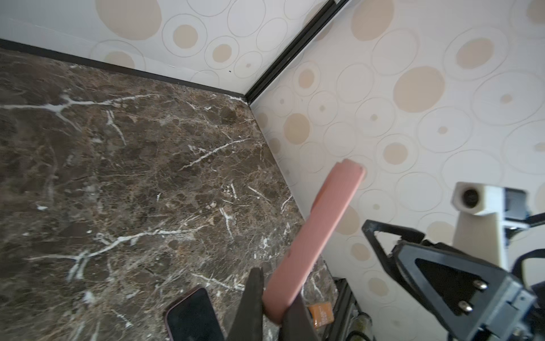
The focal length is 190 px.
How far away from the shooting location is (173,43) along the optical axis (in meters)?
0.45

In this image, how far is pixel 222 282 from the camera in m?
0.36

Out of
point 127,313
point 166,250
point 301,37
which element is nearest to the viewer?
point 127,313

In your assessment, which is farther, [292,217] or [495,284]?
[292,217]

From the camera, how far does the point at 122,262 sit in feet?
0.90

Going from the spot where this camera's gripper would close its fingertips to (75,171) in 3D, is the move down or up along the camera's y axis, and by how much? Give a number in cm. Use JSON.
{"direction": "up", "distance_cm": 4.9}

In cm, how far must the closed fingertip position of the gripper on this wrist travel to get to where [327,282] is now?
59.3

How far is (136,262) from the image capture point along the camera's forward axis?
28.4 centimetres

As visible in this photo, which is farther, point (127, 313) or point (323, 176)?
point (323, 176)

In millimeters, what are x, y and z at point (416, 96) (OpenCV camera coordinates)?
(379, -180, 493)

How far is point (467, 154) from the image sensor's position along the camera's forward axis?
456 mm

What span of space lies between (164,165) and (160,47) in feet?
0.89

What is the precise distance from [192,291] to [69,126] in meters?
0.32

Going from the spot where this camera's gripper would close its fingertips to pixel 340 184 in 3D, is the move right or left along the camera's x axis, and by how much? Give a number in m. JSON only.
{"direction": "right", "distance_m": 0.031}

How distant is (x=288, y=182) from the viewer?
741 mm

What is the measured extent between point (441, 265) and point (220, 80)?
659 mm

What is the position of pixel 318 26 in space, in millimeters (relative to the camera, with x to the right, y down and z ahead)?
(149, -411, 582)

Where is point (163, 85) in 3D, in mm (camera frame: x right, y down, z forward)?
(-259, -192, 463)

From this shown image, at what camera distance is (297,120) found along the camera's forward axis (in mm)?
687

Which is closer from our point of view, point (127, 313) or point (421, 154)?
point (127, 313)

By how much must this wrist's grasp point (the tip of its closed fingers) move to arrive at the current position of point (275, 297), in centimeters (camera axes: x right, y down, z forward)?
(0.3, -0.8, -2.6)

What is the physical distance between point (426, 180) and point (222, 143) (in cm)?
55.5

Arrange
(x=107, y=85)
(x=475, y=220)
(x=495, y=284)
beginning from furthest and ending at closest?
1. (x=107, y=85)
2. (x=475, y=220)
3. (x=495, y=284)

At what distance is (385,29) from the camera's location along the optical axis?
0.51m

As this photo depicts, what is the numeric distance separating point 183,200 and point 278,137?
452 millimetres

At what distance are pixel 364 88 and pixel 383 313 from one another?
0.67 metres

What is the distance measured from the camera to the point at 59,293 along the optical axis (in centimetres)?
22.3
